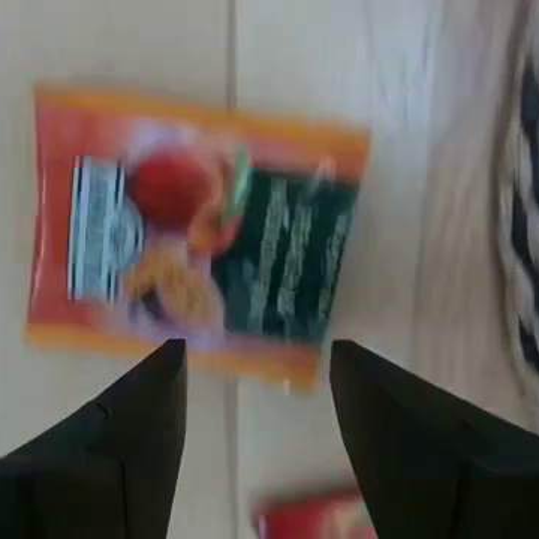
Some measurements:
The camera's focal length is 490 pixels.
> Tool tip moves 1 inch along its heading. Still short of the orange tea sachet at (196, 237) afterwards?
no
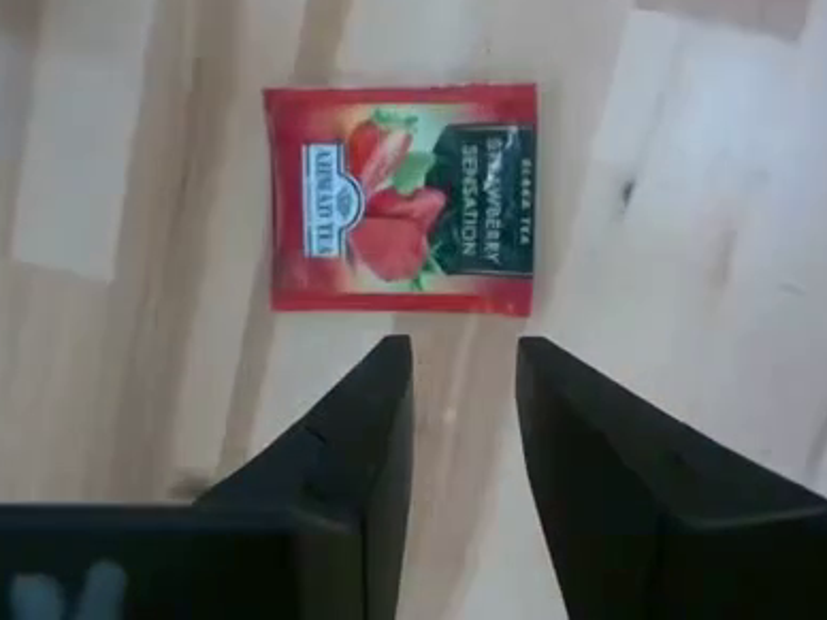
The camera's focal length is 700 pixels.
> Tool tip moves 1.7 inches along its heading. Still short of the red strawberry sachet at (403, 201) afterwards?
yes
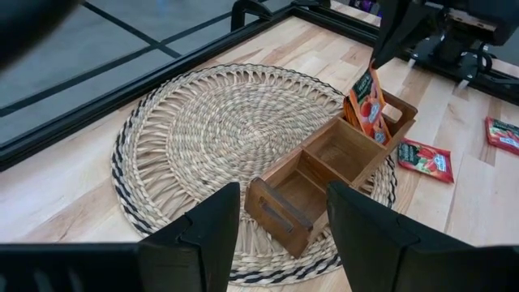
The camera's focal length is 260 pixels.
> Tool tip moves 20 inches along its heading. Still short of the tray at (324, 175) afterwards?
no
